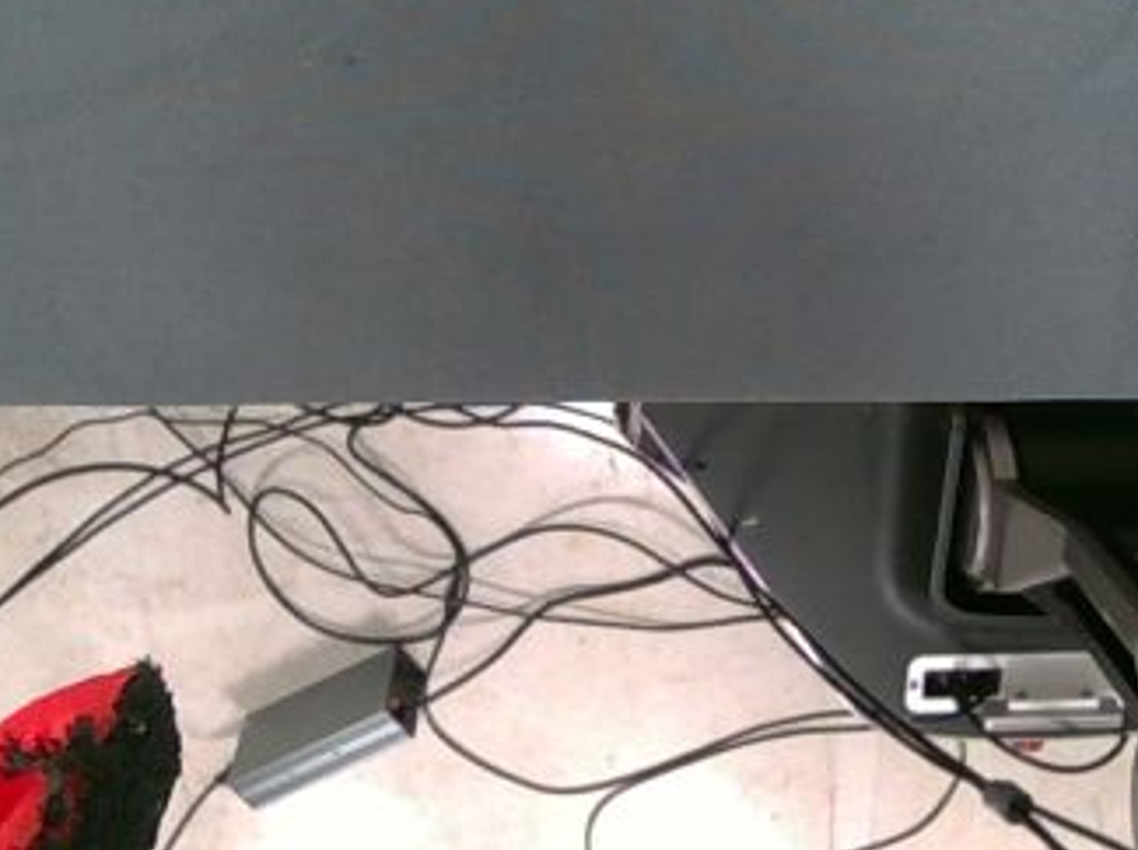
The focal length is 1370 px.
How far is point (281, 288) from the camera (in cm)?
24.0
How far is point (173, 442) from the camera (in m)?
1.338
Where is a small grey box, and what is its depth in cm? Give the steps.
Position in the image: (362, 708)
Opposite edges: (228, 772), (425, 679)
Span in pixels = √((425 - 228)² + (772 - 679)²) = 218 px
Real span ≈ 23.9 cm
Depth = focal length × real span / span in pixels = 1370 × 23.9 / 218 = 150.2 cm
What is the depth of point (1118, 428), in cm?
91.6
